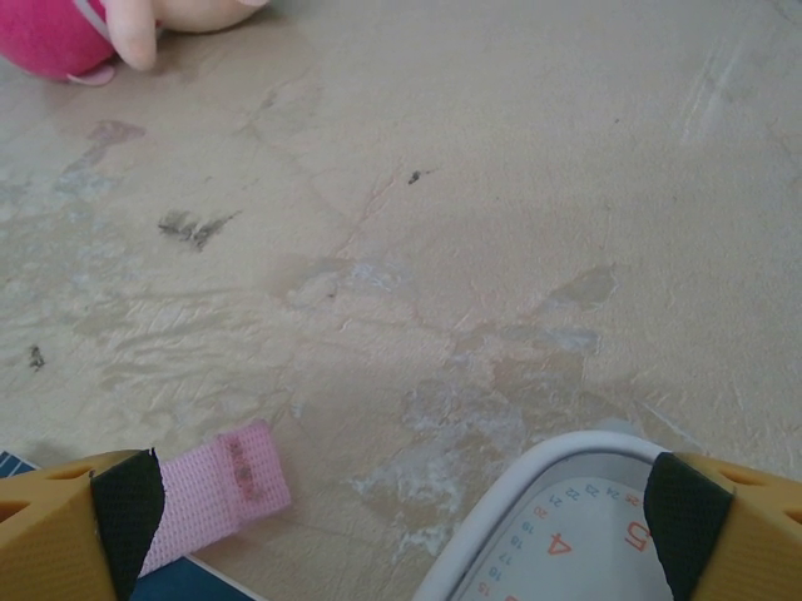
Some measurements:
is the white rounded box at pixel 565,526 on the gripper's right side Yep.
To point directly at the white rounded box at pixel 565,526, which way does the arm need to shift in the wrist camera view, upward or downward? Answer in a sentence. From the wrist cam's viewpoint, getting the tool on the white rounded box at pixel 565,526 means going down.
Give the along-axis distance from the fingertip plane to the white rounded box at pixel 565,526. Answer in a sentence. The along-axis distance from the fingertips to the white rounded box at pixel 565,526 works out to 0.5 in.
